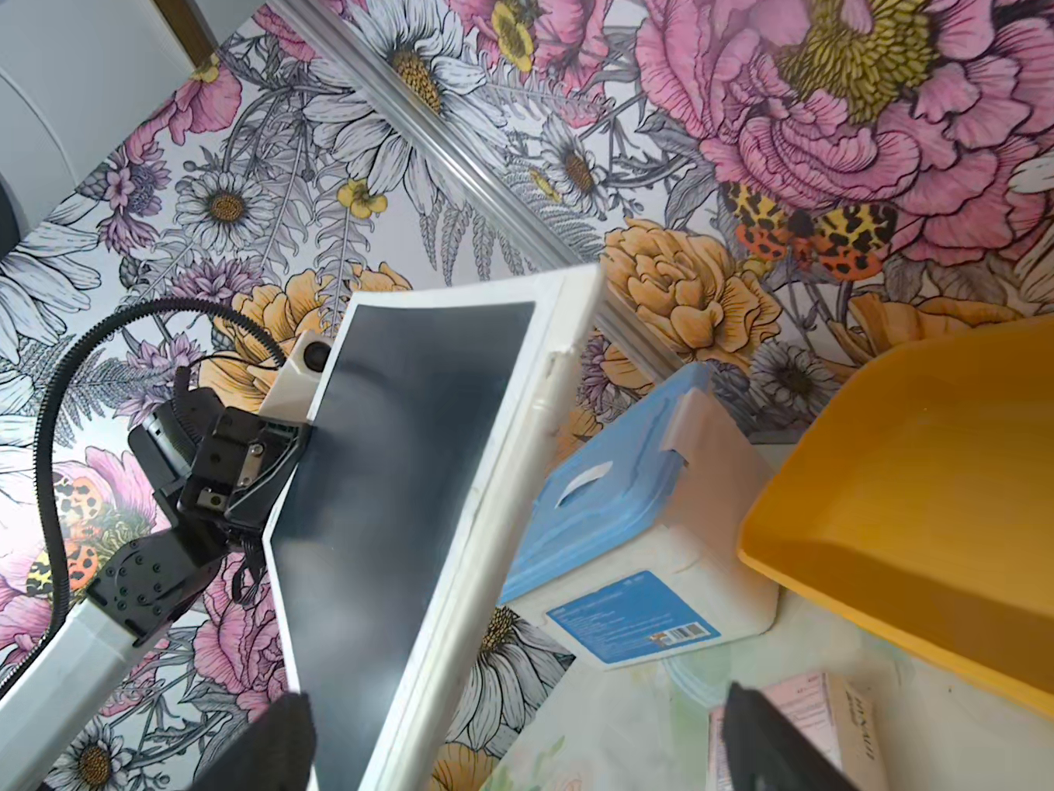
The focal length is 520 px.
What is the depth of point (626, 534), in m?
0.457
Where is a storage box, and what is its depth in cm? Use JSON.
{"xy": [633, 582], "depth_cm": 51.2}
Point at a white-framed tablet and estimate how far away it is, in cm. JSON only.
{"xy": [452, 369], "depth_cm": 16.5}
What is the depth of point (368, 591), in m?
0.163
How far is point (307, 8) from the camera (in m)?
0.738
